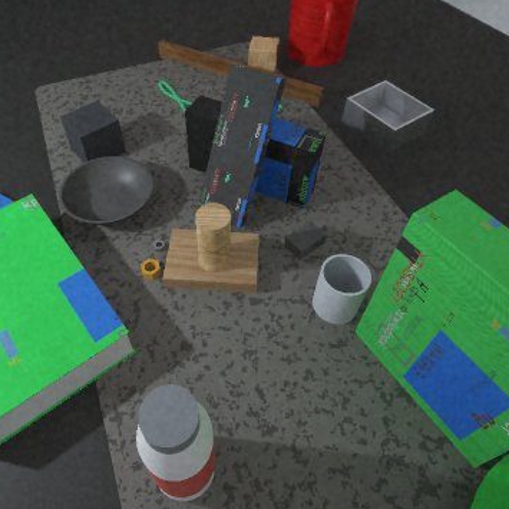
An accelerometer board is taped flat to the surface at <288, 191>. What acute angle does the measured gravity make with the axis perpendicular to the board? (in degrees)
90
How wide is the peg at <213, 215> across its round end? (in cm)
2.8
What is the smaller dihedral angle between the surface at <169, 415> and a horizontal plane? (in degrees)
0
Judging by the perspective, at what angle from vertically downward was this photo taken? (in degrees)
36
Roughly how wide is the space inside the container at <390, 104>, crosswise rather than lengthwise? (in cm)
5.8
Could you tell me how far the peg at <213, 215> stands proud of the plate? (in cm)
5.9
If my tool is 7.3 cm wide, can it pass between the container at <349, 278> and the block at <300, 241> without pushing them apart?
No
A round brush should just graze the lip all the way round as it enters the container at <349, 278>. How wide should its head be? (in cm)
3.4
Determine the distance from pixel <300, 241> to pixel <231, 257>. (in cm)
6.6
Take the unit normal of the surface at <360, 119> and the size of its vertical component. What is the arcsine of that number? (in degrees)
0
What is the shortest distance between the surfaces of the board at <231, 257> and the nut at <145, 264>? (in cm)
0.5
